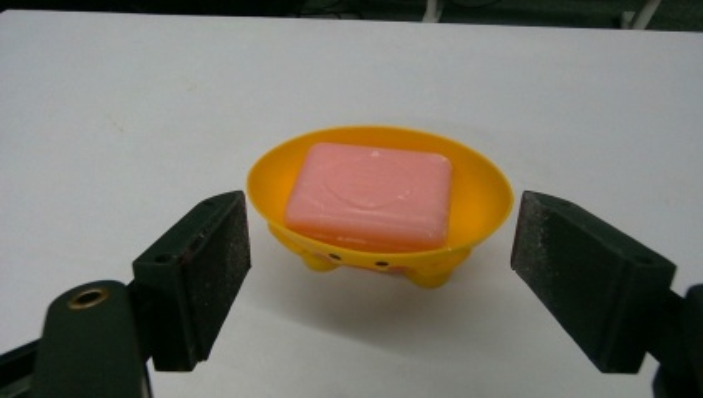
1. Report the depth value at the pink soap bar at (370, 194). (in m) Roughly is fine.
0.17m
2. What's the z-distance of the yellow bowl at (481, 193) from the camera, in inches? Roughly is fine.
7in
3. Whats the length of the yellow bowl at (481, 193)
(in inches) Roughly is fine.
5in
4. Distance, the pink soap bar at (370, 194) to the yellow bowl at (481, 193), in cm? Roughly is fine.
6cm
